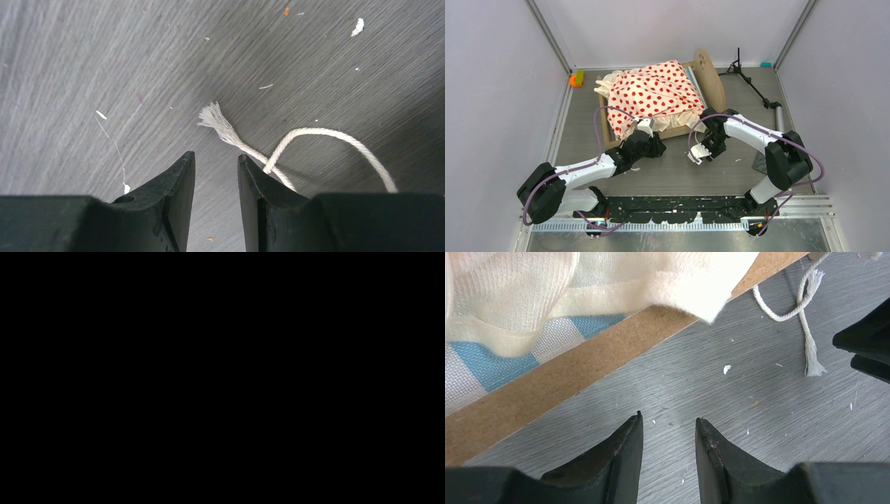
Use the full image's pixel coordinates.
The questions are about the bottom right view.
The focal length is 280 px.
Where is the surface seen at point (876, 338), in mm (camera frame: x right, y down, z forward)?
(164, -31, 218)

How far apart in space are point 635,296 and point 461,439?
0.07 meters

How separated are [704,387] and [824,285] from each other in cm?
20.0

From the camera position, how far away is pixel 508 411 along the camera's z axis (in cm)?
7.5

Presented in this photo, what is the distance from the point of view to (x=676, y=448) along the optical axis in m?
0.23

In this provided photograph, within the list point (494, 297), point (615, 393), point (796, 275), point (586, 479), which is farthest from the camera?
point (796, 275)

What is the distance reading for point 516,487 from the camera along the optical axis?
35 millimetres

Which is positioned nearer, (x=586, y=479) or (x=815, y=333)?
(x=586, y=479)

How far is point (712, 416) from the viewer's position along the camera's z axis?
0.24 m

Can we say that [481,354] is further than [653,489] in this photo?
No

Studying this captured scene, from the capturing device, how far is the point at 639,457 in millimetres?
131

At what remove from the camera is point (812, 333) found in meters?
0.31

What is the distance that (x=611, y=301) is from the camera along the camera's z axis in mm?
104

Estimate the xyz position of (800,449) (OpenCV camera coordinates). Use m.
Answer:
(0.139, 0.074, 0.288)

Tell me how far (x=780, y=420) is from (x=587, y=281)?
23.8 cm

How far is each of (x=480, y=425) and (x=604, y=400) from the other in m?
0.13

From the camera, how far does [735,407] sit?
0.841ft
